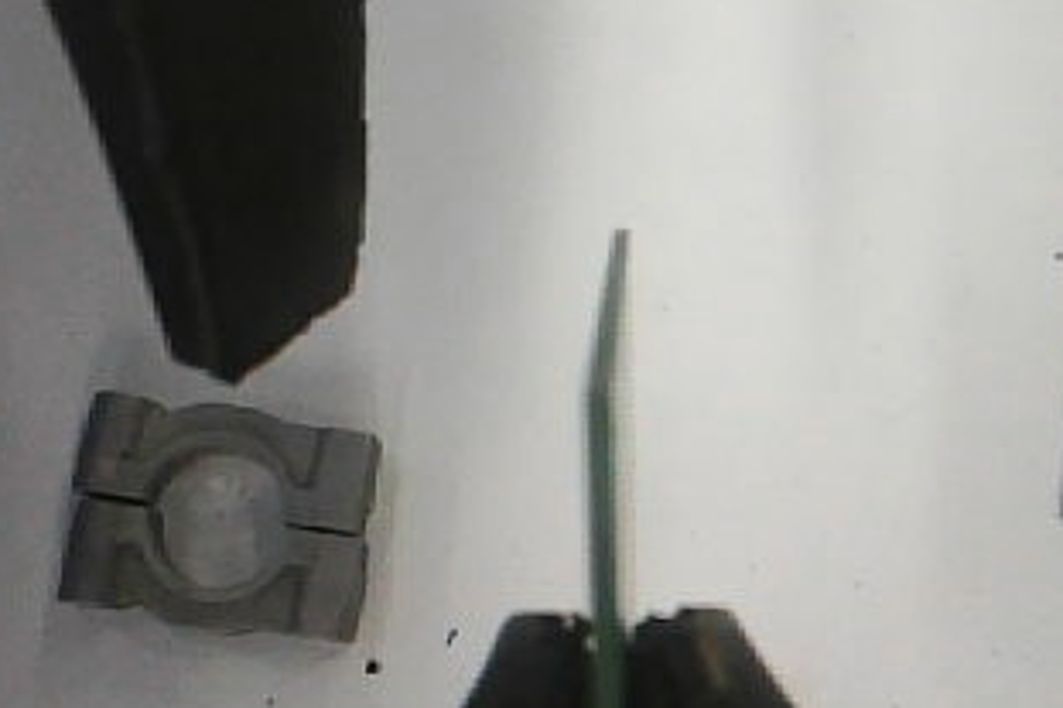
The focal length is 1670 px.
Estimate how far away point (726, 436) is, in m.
0.316
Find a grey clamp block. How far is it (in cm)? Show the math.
Position in the image: (223, 514)
Endpoints: (79, 498), (360, 538)
Span in pixels = √((360 − 79)² + (538 − 498)²) = 284 px
Actual span ≈ 5.0 cm
Distance = focal length × actual span / span in pixels = 1670 × 5.0 / 284 = 29.4 cm
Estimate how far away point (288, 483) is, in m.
0.299
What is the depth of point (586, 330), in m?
0.320
